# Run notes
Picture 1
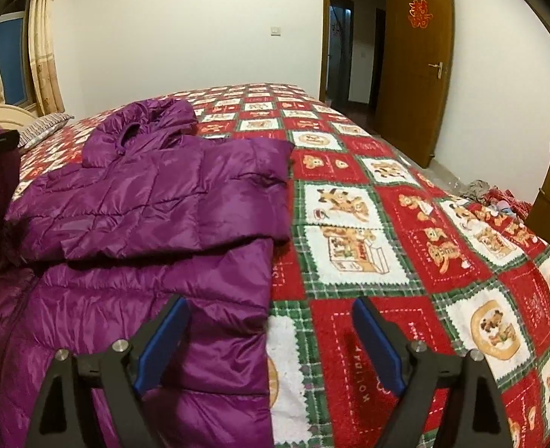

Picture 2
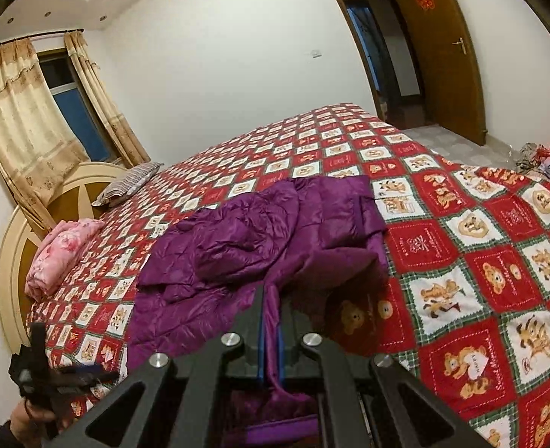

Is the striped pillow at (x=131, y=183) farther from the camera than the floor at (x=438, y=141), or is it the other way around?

The floor.

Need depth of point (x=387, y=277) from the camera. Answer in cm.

25.0 cm.

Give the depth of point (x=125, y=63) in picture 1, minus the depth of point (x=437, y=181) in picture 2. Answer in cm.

104.1 cm.

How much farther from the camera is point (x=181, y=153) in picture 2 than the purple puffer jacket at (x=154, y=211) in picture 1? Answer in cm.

224.5 cm.

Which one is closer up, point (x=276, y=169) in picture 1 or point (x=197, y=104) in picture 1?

Point (x=276, y=169) in picture 1.

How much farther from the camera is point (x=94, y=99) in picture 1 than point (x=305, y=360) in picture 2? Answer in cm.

143.0 cm.

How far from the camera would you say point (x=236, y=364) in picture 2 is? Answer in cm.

6.9 cm.

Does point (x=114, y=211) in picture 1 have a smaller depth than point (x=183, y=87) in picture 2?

Yes.

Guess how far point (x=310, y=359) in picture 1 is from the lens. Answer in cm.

11.1 cm.

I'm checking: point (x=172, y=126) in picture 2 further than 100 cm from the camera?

Yes.

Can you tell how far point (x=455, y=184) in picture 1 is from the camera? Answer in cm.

140.8 cm.

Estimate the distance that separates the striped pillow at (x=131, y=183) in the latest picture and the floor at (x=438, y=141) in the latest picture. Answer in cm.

275.2 cm.

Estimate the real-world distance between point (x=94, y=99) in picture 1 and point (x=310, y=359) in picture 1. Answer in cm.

259.7 cm.

